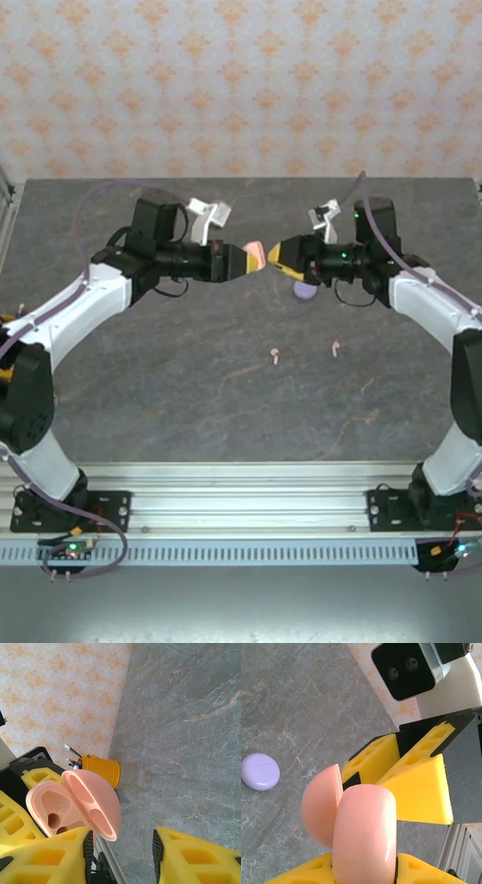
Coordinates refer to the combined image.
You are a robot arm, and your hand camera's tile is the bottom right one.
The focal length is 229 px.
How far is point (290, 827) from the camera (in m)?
0.309
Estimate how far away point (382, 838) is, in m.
0.065
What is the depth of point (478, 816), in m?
0.122
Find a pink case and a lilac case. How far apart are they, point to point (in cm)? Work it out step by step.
Pink case: at (363, 858), depth ~ 6.4 cm
Lilac case: at (260, 771), depth ~ 28.5 cm
Difference in the image plane ~ 13.3 cm
Depth difference = 28.5 - 6.4 = 22.1 cm
Total distance = sqrt(difference in the image plane**2 + depth difference**2) = sqrt(13.3**2 + 22.1**2) = 25.8 cm
